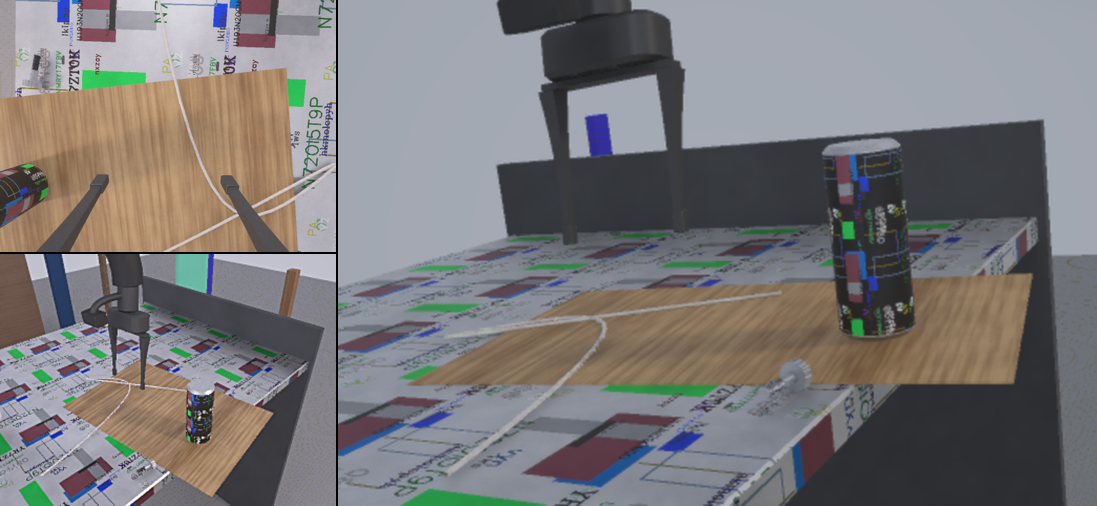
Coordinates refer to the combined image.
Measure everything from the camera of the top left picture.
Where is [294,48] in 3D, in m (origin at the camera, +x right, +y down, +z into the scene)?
(0.143, -0.088, 0.221)

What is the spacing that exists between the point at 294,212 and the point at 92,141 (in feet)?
0.84

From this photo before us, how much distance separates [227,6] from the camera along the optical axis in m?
0.22

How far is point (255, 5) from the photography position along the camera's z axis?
220 mm

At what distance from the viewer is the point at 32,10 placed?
0.23m

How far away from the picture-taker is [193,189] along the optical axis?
236 mm

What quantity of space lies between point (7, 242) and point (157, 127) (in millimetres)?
245

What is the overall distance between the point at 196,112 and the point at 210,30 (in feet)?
0.31

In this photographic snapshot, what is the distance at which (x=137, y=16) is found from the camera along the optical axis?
0.23 meters

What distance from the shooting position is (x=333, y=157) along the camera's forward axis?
22.6 centimetres

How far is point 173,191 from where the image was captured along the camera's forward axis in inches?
9.33

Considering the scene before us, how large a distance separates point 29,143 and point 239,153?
256mm

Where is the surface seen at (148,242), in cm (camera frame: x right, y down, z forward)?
(-2.4, 14.6, 24.2)

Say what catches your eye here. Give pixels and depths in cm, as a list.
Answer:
- bolt (34,74): 22.5 cm

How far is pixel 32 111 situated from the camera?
23.9 centimetres
